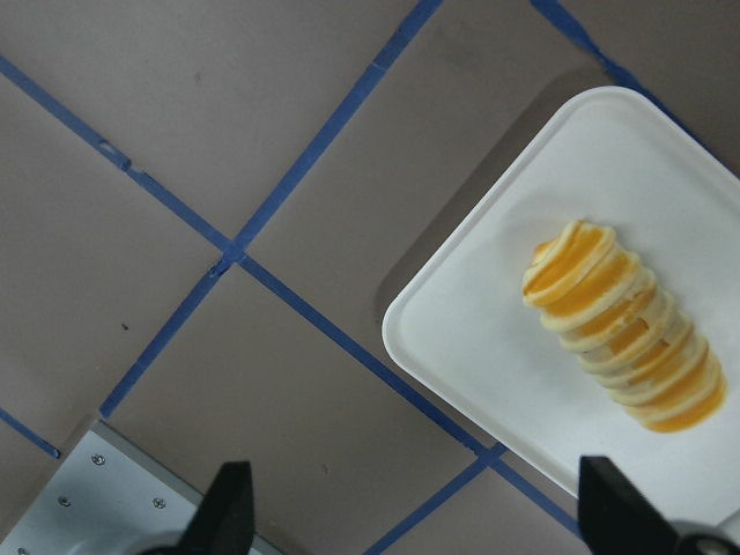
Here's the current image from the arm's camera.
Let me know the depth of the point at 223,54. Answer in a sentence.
In this image, the depth of the point at 223,54 is roughly 12.7 inches.

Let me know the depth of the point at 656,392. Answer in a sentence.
In this image, the depth of the point at 656,392 is roughly 12.3 inches.

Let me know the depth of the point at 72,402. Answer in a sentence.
In this image, the depth of the point at 72,402 is roughly 16.6 inches.

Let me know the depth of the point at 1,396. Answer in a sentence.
In this image, the depth of the point at 1,396 is roughly 16.9 inches.

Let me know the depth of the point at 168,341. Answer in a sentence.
In this image, the depth of the point at 168,341 is roughly 15.5 inches.

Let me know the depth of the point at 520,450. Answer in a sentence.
In this image, the depth of the point at 520,450 is roughly 14.8 inches.

